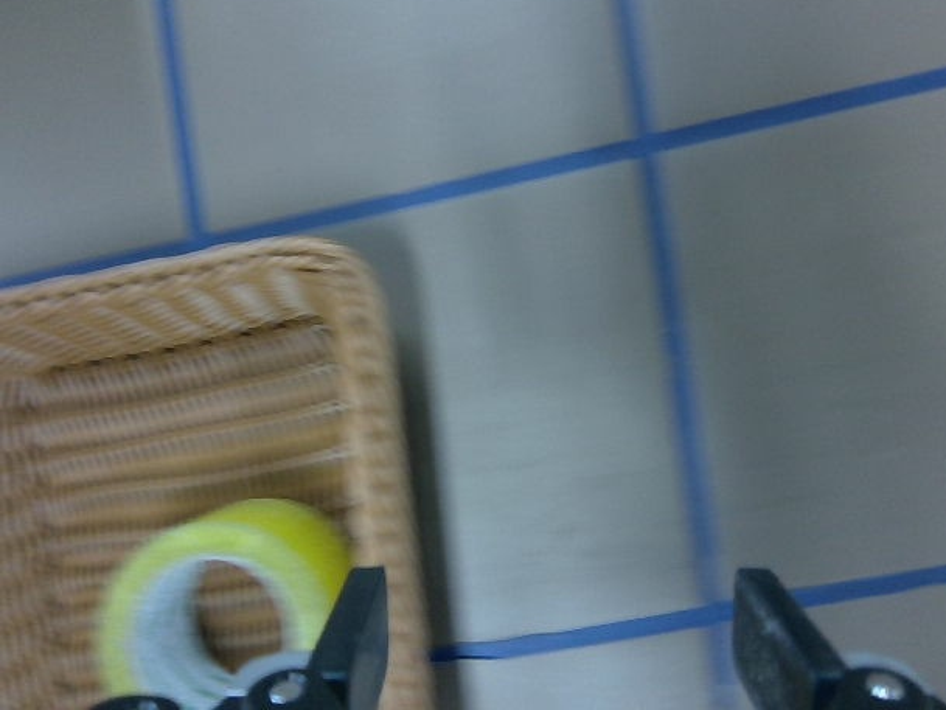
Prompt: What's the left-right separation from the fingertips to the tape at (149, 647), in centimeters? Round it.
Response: 19 cm to the left

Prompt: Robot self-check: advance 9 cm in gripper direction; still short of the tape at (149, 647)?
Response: yes

